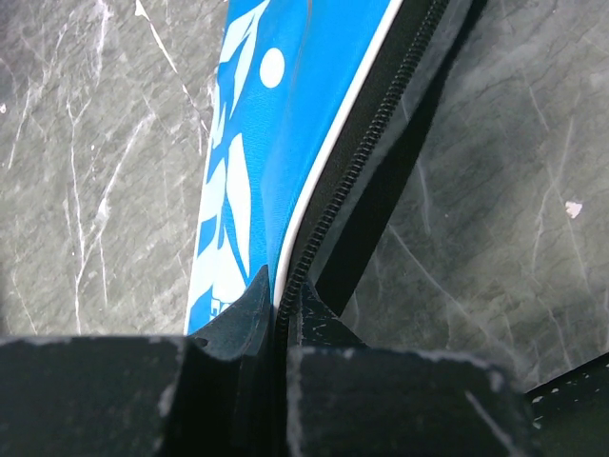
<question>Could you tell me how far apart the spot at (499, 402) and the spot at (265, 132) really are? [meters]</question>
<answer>0.165</answer>
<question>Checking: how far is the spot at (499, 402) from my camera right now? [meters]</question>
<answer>0.031</answer>
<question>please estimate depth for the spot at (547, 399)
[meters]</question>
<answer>0.200</answer>
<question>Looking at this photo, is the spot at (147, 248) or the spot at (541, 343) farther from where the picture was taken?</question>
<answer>spot at (147, 248)</answer>
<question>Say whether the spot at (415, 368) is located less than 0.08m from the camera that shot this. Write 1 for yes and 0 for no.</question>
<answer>1</answer>
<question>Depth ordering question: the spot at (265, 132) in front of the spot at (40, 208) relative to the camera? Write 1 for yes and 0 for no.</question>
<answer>1</answer>
